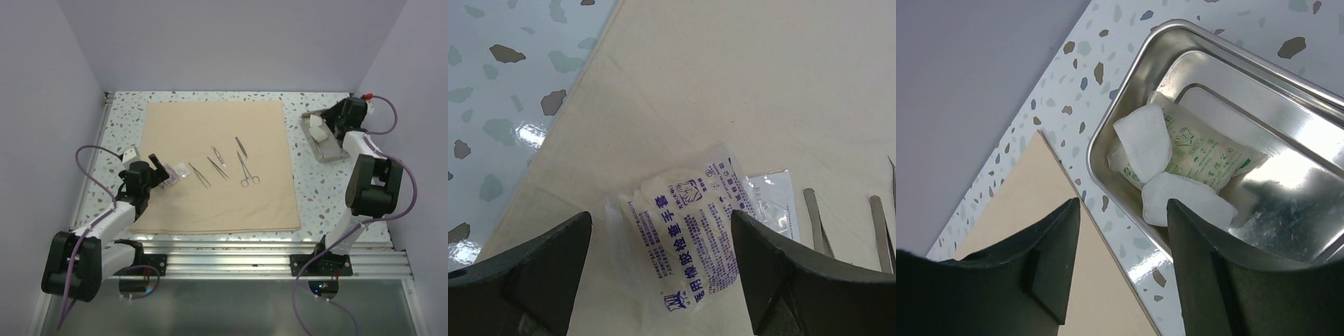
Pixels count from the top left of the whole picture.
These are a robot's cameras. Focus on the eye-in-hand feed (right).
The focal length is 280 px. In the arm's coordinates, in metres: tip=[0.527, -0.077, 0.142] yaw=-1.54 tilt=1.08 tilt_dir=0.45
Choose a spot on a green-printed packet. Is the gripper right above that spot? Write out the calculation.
Green-printed packet: at (1211, 157)
Going straight down, the gripper lands at: (1190, 200)
Error right in the picture ≈ 0.017 m
Error up in the picture ≈ 0.032 m
Picture right, in the arm's axes = (cos(yaw), sin(yaw)) = (cos(-1.54), sin(-1.54)) = (0.031, -1.000)
Picture up, in the arm's axes = (-sin(yaw), cos(yaw)) = (1.000, 0.031)
Move = error right × picture right + error up × picture up = 0.017 × (0.031, -1.000) + 0.032 × (1.000, 0.031) = (0.033, -0.016) m
Target = tip + move = (0.527, -0.077) + (0.033, -0.016) = (0.560, -0.093) m
Distance to move = √(0.033² + (-0.016)²) = 0.037 m
Lined up (within 0.02 m)? 0.037 ≥ 0.02, so no
